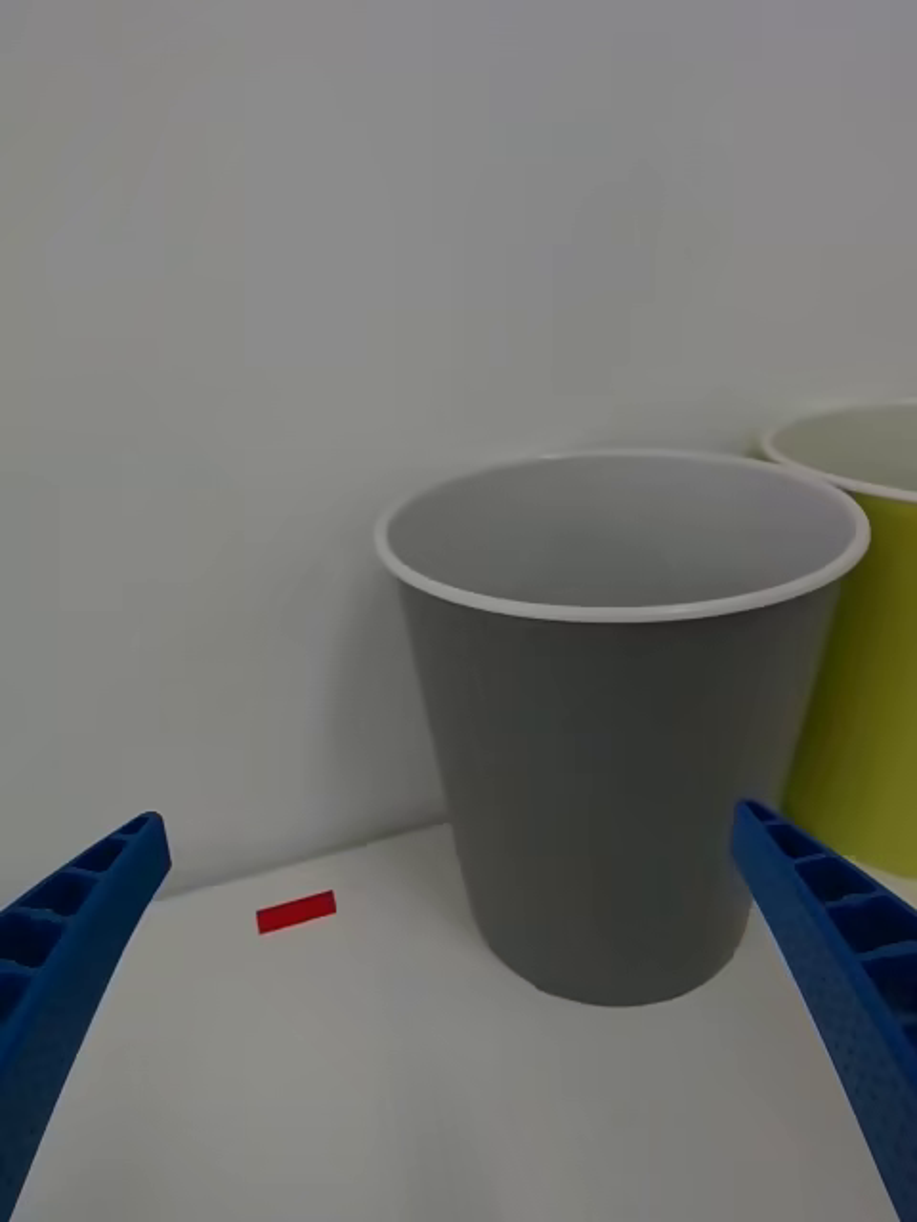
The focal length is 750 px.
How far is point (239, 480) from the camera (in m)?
0.38
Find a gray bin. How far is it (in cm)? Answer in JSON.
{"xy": [597, 684], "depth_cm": 26.8}
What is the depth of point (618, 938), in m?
0.35
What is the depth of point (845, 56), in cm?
38.5
